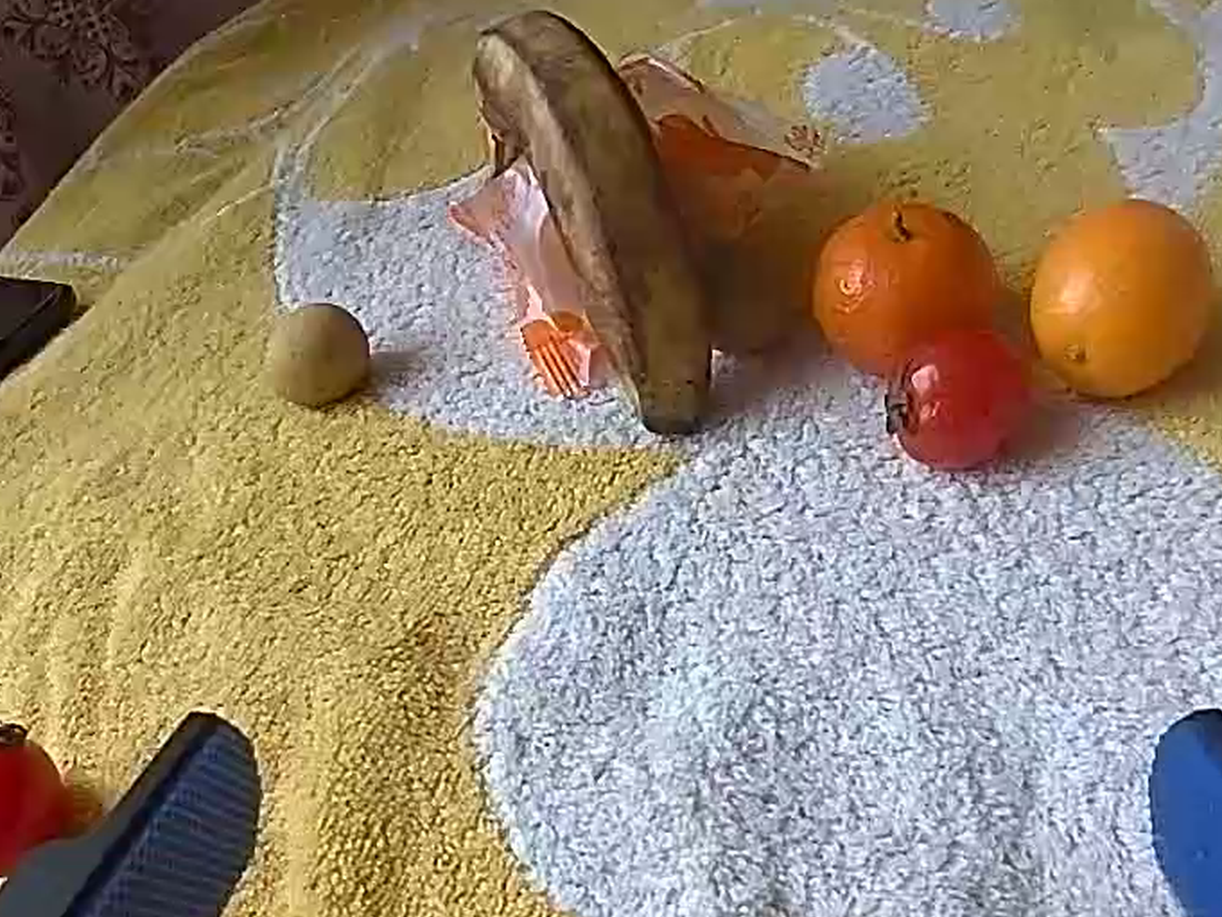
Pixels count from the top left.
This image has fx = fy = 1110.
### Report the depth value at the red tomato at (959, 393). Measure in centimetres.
20.8 cm

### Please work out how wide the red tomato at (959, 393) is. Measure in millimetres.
26 mm

